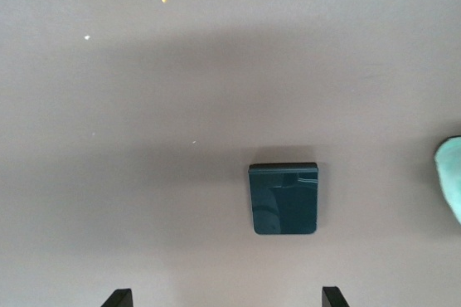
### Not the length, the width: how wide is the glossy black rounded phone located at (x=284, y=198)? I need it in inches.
Approx. 2.7 in

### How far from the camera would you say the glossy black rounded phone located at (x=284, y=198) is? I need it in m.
Approx. 0.338 m

